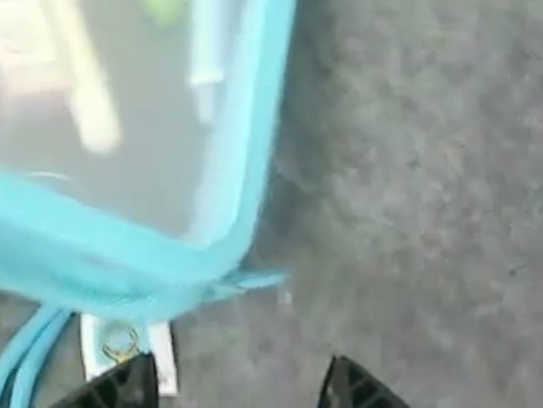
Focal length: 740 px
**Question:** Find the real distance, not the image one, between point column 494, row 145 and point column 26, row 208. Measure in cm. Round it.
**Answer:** 17

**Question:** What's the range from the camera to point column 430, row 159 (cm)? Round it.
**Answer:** 26

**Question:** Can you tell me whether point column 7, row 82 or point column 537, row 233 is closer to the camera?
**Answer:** point column 7, row 82

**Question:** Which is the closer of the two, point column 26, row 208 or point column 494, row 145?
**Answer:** point column 26, row 208

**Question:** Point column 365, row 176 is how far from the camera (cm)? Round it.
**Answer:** 26

